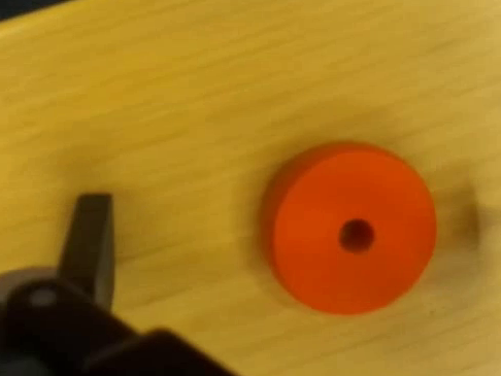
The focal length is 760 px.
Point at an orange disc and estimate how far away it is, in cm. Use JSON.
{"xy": [348, 202], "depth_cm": 15.8}
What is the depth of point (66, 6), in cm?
15.8
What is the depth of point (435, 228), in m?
0.160
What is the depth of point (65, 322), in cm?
10.9
